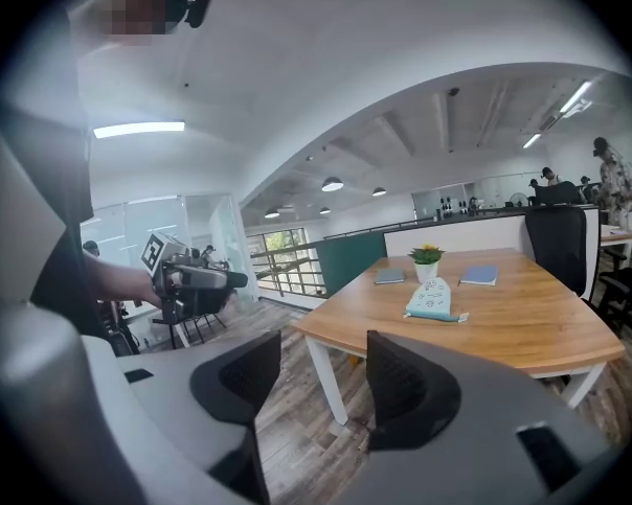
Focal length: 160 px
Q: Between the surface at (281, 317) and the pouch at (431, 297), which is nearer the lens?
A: The pouch at (431, 297)
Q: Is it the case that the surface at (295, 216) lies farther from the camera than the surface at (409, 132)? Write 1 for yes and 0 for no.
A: 1
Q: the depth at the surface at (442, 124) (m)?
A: Around 2.84m
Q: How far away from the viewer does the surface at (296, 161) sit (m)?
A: Around 2.06m
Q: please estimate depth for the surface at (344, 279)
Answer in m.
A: Around 1.56m
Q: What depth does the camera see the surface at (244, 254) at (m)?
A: Around 3.19m
